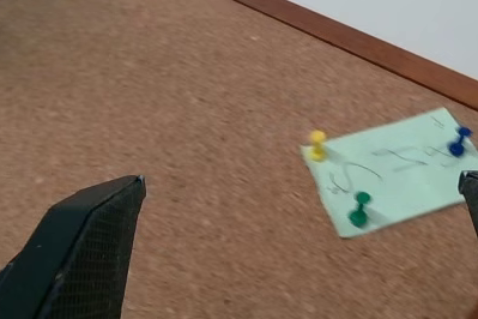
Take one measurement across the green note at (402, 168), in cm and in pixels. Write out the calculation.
Physical size ≈ 7.3 cm
Edge pixels: (320, 194), (474, 146)
Size in pixels = √((474 − 320)² + (194 − 146)²) = 161 px
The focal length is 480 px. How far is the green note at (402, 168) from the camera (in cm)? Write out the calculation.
Depth = focal length × physical size / size in pixels = 480 × 7.3 / 161 = 21.8 cm
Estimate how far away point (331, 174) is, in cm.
20.7
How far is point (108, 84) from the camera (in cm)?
25.9
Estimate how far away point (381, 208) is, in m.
0.194
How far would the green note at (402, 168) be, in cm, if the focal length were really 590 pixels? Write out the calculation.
Depth = focal length × physical size / size in pixels = 590 × 7.3 / 161 = 26.8 cm
